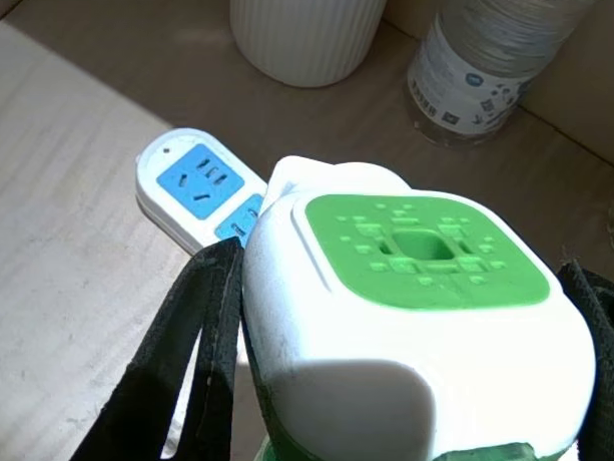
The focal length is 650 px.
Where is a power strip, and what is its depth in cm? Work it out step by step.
Position in the image: (202, 193)
Opposite edges: (164, 231), (232, 153)
Span in pixels = sqrt((232 - 164)**2 + (231 - 153)**2) = 103 px
Physical span ~ 5.7 cm
Depth = focal length * physical span / span in pixels = 650 * 5.7 / 103 = 36.0 cm
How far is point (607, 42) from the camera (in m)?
0.37
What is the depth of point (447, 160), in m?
0.42
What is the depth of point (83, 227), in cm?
35.8
